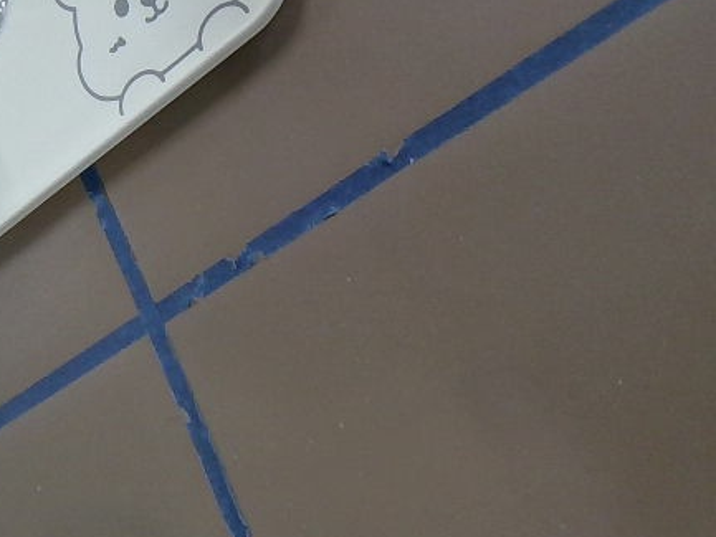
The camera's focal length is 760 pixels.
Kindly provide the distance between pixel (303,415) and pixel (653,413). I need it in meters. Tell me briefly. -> Roughly 0.128 m.
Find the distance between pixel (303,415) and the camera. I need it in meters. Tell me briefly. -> Its depth is about 0.306 m.
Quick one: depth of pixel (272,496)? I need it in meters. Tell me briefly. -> Maybe 0.313 m.
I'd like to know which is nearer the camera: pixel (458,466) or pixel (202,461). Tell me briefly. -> The closer one is pixel (458,466).
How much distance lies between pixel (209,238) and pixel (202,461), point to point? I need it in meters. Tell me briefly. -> Around 0.094 m, point to point.
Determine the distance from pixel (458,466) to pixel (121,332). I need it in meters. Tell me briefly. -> Just about 0.161 m.
